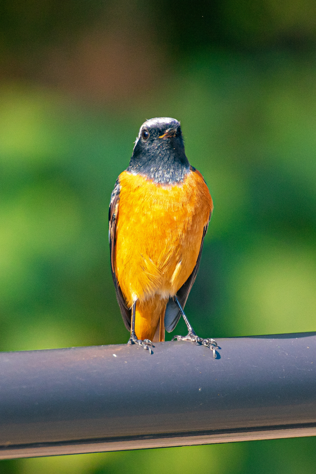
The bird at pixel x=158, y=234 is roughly 44 millimetres across.
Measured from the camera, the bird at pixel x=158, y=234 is 324 millimetres away.
